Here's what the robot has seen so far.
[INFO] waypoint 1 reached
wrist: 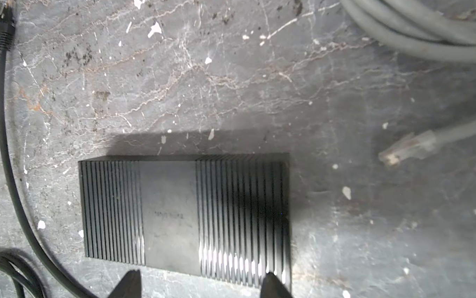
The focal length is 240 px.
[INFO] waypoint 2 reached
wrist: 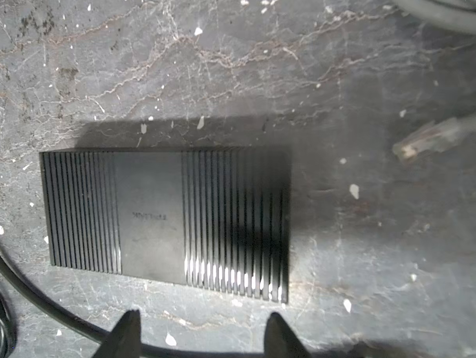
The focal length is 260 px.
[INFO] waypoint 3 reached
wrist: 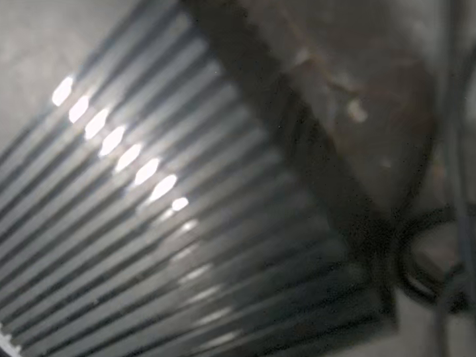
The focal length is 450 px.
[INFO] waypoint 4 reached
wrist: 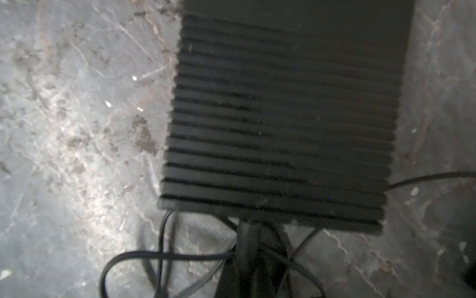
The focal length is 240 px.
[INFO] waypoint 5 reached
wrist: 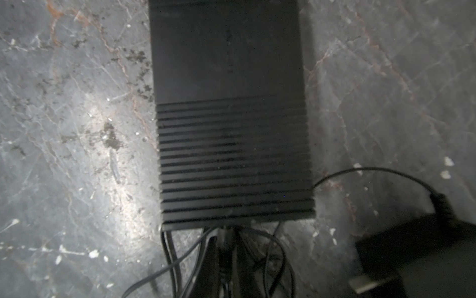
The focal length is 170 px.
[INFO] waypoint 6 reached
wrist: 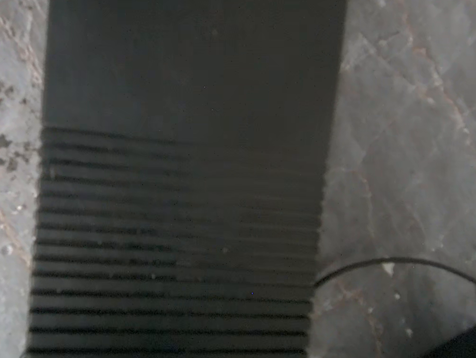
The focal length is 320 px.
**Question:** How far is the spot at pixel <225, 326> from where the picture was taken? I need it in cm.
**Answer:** Looks like 7.1 cm.

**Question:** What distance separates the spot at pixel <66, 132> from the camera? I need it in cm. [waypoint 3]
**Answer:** Depth: 6.0 cm.

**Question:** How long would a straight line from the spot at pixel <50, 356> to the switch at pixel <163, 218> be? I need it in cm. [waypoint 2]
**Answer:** Roughly 17.8 cm in a straight line.

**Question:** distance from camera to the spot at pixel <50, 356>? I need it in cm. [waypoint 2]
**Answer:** 20.0 cm or so.

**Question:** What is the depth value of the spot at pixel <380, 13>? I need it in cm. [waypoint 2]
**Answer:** Close to 12.5 cm.

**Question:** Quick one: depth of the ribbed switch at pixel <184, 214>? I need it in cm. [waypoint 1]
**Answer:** It's about 13.7 cm away.

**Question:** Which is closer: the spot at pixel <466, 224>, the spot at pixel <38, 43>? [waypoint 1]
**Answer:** The spot at pixel <466, 224> is closest.

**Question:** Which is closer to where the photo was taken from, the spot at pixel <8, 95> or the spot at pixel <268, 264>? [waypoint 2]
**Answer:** The spot at pixel <268, 264>, it seems.

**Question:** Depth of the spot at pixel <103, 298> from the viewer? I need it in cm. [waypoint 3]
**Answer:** Its depth is about 6.9 cm.

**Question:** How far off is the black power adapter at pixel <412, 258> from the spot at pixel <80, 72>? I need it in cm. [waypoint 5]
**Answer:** About 19.4 cm apart.

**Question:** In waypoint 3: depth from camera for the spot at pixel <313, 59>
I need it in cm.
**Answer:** Its depth is about 7.9 cm.

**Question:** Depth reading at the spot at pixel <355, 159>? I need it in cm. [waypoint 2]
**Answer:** About 13.6 cm.

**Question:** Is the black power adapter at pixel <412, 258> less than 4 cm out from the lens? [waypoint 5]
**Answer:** No.

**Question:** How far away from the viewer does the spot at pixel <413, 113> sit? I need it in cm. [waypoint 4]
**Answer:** The spot at pixel <413, 113> sits about 9.6 cm away.

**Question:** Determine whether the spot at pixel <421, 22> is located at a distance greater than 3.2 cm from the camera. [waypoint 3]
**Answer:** Yes.

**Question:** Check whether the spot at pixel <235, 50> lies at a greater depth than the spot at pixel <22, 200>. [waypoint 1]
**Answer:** No.

